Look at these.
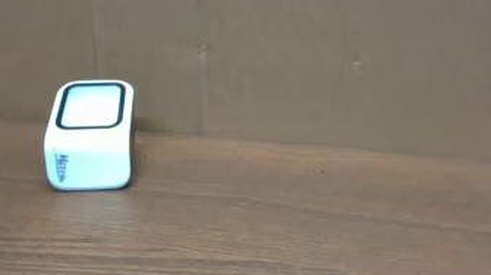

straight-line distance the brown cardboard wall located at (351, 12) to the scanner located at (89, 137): 12.9 inches.
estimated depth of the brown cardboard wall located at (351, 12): 22.2 inches.
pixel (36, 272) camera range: 15.0 inches.
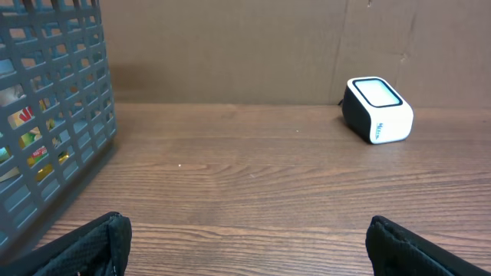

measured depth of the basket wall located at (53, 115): 10.5 inches.
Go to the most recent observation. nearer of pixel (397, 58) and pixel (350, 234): Pixel (350, 234).
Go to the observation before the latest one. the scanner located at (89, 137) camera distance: 19.5 inches.
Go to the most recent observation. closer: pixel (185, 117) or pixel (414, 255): Pixel (414, 255).
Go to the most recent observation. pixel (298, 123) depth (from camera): 20.8 inches.
